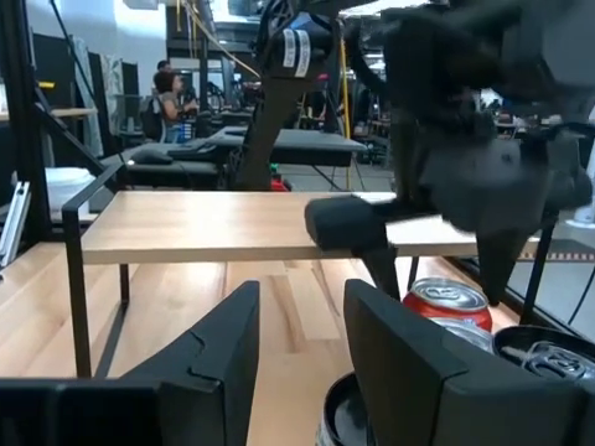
Which is nearer to the camera, would you say: the surface at x=562, y=336 or the surface at x=286, y=55? the surface at x=562, y=336
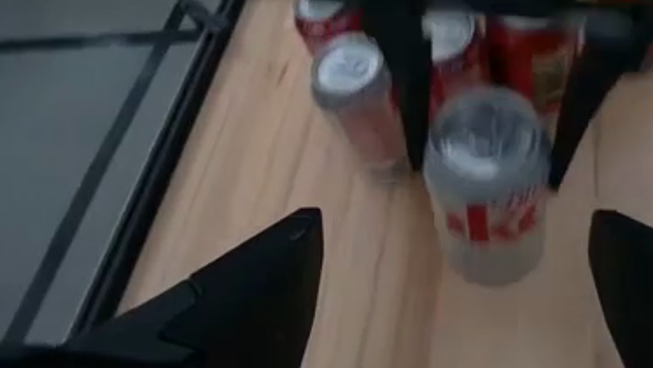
Which is nearer to the camera, would you say: the surface at x=259, y=30 or the surface at x=314, y=95? the surface at x=314, y=95
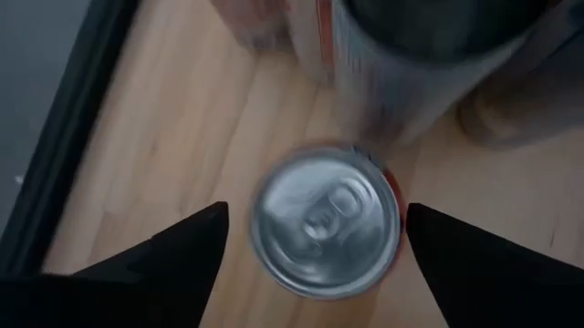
Which is nearer to the camera, would you say: the surface at x=509, y=189 or the surface at x=424, y=258? the surface at x=424, y=258
